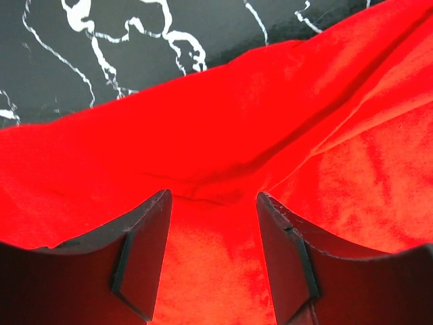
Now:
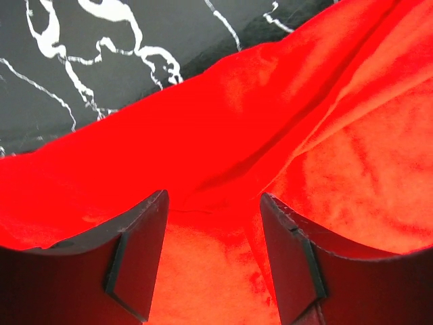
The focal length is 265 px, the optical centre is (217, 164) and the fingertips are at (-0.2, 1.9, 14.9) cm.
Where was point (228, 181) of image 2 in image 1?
[240, 174]
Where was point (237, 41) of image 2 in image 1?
[265, 36]
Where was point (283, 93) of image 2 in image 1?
[305, 91]
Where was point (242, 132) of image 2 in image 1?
[259, 127]
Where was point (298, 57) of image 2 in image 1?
[325, 57]
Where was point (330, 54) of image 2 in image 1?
[358, 57]
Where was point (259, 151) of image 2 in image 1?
[275, 147]
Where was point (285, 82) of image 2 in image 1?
[310, 81]
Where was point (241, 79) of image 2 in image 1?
[265, 74]
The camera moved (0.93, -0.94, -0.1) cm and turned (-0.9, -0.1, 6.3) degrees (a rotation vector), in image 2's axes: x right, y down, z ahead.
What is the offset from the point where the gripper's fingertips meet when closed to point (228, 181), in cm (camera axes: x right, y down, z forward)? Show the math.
Match in image 1: (240, 174)
Lens distortion: small
Corrected for the turn = (240, 174) rotated by (0.9, 0.1, -6.3) degrees = (241, 167)
Shift in y = 167 − 181 = -14 px
Pixels from centre = 167 − 164 = 3 px
Depth = (focal length × move down − pixels from centre × move ahead) ÷ shift = (265 × (-0.94) − 3 × (-0.1)) ÷ (-14) = (-249.1 − (-0.3)) ÷ (-14) = -248.8 ÷ (-14) = 17.8 cm
Right of the camera = (x − centre x) × depth ÷ focal length = (228 − 217) × 17.8 ÷ 265 = 0.7 cm
Down from the camera = (y − centre y) × depth ÷ focal length = (181 − 164) × 17.8 ÷ 265 = 1.1 cm
Offset = (right, down, depth) − fingertips = (0.7, 1.1, 17.8) − (-0.2, 1.9, 14.9) = (0.9, -0.8, 2.9) cm
If I closed now, would that point be between the fingertips? no
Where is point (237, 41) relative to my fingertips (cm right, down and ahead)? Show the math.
Match in image 1: (265, 36)
Lens distortion: small
Corrected for the turn = (265, 36) rotated by (0.9, 0.1, -6.3) degrees = (251, 26)
Shift in y = 26 − 41 = -15 px
Pixels from centre = 26 − 164 = -138 px
Depth = (focal length × move down − pixels from centre × move ahead) ÷ shift = (265 × (-0.94) − (-138) × (-0.1)) ÷ (-15) = (-249.1 − 13.8) ÷ (-15) = -262.9 ÷ (-15) = 17.5 cm
Right of the camera = (x − centre x) × depth ÷ focal length = (237 − 217) × 17.5 ÷ 265 = 1.3 cm
Down from the camera = (y − centre y) × depth ÷ focal length = (41 − 164) × 17.5 ÷ 265 = -8.1 cm
Offset = (right, down, depth) − fingertips = (1.3, -8.1, 17.5) − (-0.2, 1.9, 14.9) = (1.5, -10.0, 2.6) cm
If I closed now, would that point be between the fingertips? no
